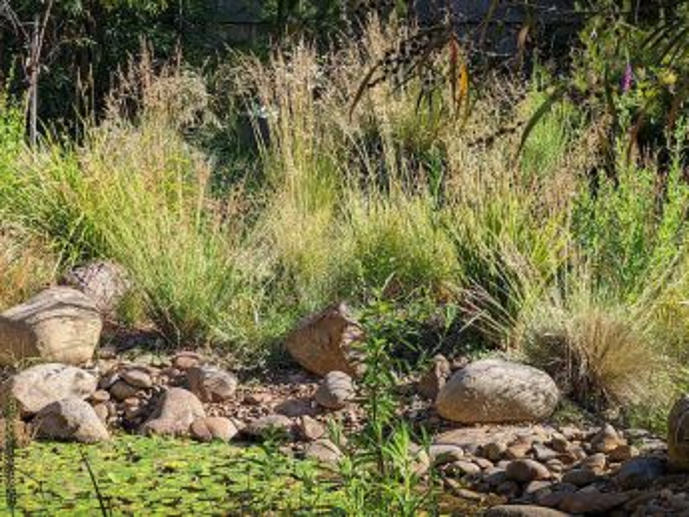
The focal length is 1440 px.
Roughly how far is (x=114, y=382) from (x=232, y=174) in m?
3.71

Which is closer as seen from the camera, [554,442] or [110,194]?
[554,442]

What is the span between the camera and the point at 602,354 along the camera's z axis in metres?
4.81

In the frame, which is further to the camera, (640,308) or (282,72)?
(282,72)

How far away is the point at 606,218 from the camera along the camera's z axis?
5.32 metres

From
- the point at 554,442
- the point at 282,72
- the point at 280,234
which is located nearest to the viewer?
the point at 554,442

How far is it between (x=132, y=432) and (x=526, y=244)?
5.37 ft

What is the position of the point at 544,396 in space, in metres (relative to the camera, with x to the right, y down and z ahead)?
(0.64, 0.44, 4.63)

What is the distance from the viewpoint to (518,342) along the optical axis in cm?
510

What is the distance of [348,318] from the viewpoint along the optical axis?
505 centimetres

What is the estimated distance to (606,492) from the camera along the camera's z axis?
3867 mm

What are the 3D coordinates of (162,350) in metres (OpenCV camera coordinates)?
(-0.71, 0.36, 5.57)

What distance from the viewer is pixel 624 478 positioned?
3898 mm

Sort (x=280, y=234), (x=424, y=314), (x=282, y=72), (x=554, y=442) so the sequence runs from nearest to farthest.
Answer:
1. (x=554, y=442)
2. (x=424, y=314)
3. (x=280, y=234)
4. (x=282, y=72)

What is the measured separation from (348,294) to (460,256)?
58 centimetres

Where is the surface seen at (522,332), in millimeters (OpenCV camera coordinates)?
(627, 261, 5115)

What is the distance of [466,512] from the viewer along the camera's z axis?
3.83 meters

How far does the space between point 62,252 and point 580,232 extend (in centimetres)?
228

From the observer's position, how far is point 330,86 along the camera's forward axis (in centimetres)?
741

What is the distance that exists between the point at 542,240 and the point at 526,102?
2696mm

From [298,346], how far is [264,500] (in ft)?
5.25

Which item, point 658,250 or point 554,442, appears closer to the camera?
point 554,442

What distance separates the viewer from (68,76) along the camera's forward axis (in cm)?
1014
